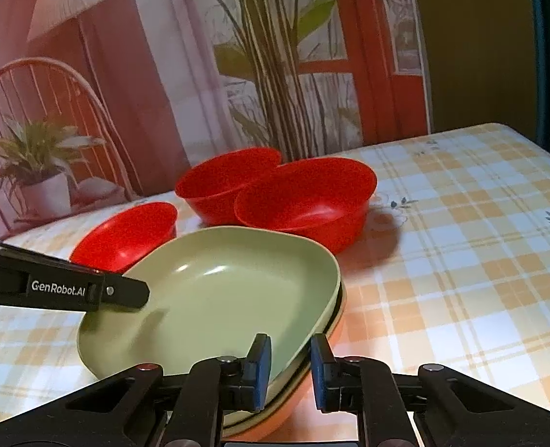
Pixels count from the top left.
real distance the spot at (442, 221) to the spot at (189, 420) ... 295 mm
the spot at (83, 56) depth ... 512 mm
the spot at (450, 175) depth ... 368 mm
the spot at (411, 104) ↔ the spot at (450, 175) distance ... 201 mm
